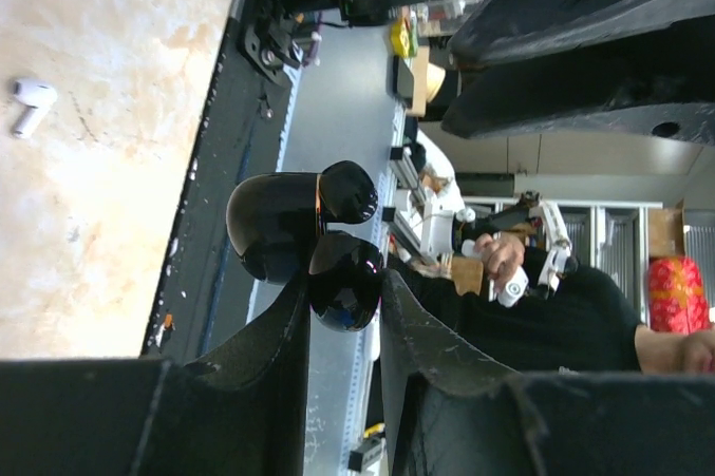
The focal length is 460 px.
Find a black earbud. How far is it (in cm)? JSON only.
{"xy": [347, 260], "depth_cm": 12.3}
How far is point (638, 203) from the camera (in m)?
3.52
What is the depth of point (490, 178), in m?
4.25
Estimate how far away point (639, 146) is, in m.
3.85
